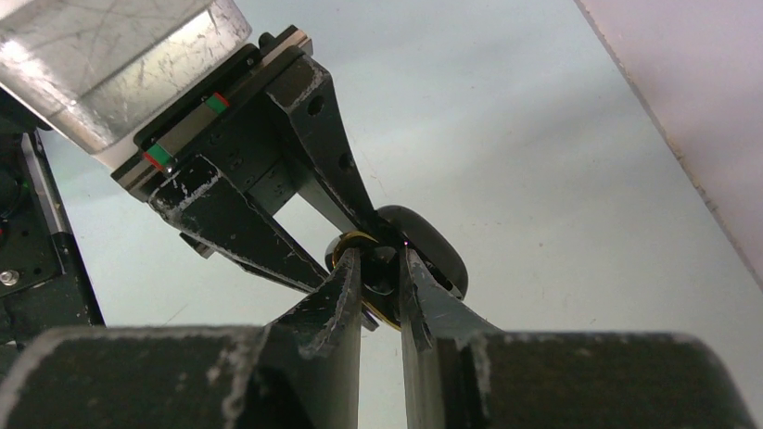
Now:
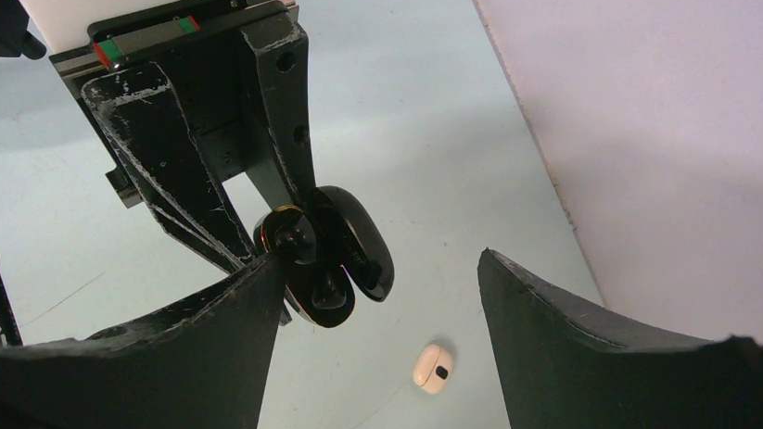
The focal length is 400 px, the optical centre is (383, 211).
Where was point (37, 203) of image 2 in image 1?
[125, 244]
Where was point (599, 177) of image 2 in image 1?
[743, 140]
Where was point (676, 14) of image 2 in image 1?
out of view
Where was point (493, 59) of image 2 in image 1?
[580, 20]
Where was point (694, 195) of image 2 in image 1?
out of view
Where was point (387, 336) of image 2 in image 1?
hidden
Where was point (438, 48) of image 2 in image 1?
[510, 20]
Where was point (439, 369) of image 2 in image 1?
hidden
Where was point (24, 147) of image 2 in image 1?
[111, 193]
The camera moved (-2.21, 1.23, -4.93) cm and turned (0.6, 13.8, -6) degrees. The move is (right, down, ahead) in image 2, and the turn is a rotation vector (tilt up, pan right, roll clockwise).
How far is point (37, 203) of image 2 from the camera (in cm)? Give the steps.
Same point in image 1: (125, 244)
Lens distortion: small
With the camera's turn undone = (125, 244) rotated by (-0.6, -13.8, 6) degrees = (-43, 217)
Disparity in x = -43 - 37 = -80 px
Pixels from centre = -43 - 383 = -426 px
Depth = (focal length * move right - pixels from centre * move ahead) / disparity = (400 * (-2.21) - (-426) * (-4.93)) / (-80) = (-884 - 2100.18) / (-80) = -2984.18 / (-80) = 37.3 cm
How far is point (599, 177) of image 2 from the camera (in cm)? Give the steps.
Same point in image 1: (743, 140)
Lens distortion: small
With the camera's turn undone = (743, 140) rotated by (-0.6, -13.8, 6) degrees = (601, 183)
Disparity in y = 183 - 177 = 6 px, too small to triangulate
Depth: about 62.0 cm
